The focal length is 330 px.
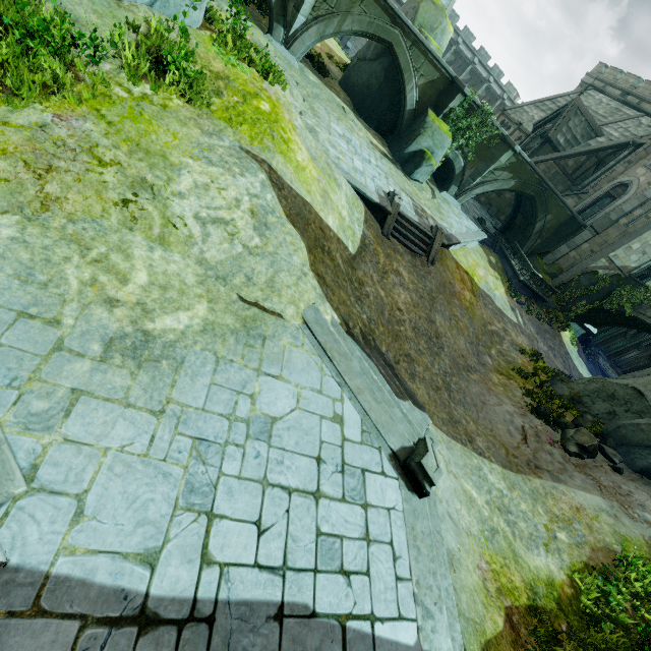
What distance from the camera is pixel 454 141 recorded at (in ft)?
68.6

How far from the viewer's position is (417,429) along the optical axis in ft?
24.9

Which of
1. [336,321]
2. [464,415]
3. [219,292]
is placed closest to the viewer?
[219,292]

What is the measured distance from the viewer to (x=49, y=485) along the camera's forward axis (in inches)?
126

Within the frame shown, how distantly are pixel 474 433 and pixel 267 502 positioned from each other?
824 centimetres

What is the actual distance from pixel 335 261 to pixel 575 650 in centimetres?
1025

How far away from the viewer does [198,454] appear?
420cm

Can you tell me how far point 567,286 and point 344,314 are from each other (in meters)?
26.5

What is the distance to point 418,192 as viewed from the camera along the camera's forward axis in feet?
63.7

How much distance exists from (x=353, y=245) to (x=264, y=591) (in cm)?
1010

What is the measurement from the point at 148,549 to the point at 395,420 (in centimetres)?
473

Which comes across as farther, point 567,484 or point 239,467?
point 567,484

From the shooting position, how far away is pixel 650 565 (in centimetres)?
840

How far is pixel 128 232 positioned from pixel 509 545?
1051 cm

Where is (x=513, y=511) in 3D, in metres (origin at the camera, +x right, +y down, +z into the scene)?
(4.99, 4.93, 8.65)

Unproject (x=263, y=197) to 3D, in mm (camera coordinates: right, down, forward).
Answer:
(-1376, -2854, 7277)

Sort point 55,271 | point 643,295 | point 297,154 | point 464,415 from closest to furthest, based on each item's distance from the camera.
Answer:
point 55,271, point 297,154, point 464,415, point 643,295

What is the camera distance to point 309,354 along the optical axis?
6414 millimetres

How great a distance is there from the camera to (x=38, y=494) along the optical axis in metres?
3.14

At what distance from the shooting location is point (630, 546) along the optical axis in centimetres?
892

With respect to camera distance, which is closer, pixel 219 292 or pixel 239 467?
pixel 239 467

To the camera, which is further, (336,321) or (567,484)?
(567,484)

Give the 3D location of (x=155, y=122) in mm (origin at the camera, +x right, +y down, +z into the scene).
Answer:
(-3288, -3916, 6281)
